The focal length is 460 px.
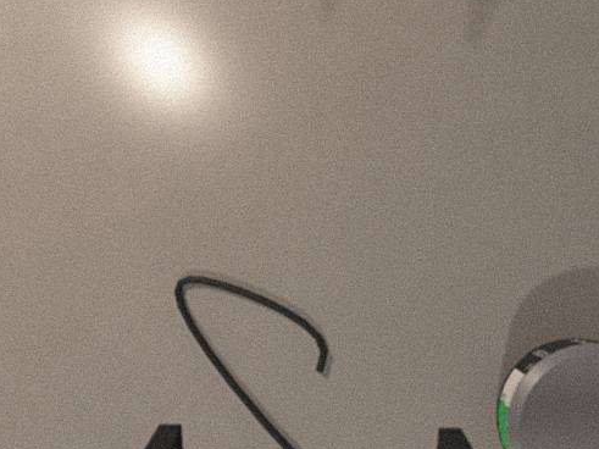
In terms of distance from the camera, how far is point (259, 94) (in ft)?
1.00

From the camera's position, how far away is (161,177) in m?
0.31

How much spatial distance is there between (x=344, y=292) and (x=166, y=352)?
0.389ft

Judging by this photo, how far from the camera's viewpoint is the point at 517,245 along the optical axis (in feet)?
0.84

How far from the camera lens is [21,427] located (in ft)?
0.99

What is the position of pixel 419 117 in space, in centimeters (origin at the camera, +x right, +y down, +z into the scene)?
(7.3, -6.5, 27.9)

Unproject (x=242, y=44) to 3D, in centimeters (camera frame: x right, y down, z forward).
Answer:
(-3.9, -12.3, 31.2)

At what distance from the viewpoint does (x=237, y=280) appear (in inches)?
11.32

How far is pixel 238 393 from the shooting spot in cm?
27.2

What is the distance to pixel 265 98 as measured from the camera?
30.2cm

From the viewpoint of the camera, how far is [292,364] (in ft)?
0.89

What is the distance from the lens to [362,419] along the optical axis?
26.0cm

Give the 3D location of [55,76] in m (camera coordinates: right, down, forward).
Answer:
(-0.180, -0.110, 0.340)
